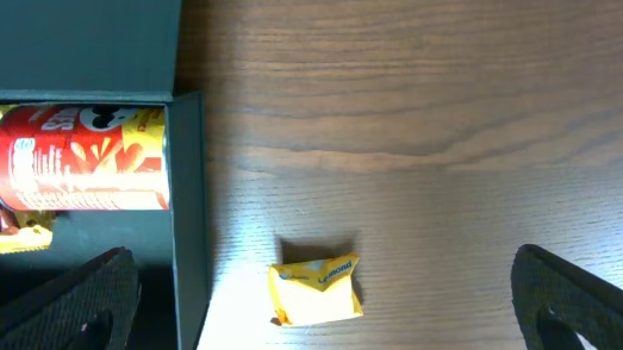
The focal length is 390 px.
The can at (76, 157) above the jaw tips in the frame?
Yes.

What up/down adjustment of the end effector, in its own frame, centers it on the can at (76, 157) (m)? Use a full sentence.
The gripper's vertical error to the can at (76, 157), expressed in its own frame, is 0.033 m down.

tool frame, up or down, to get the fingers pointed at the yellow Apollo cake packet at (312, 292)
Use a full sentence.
In the tool frame, the vertical direction toward the yellow Apollo cake packet at (312, 292) is down.

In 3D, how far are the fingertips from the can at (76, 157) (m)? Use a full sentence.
The can at (76, 157) lies roughly 0.189 m from the fingertips.

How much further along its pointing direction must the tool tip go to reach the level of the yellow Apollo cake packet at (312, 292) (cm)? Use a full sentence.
The forward distance from the fingertips along the tool axis to the yellow Apollo cake packet at (312, 292) is 14.5 cm.

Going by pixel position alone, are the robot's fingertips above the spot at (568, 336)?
Yes.

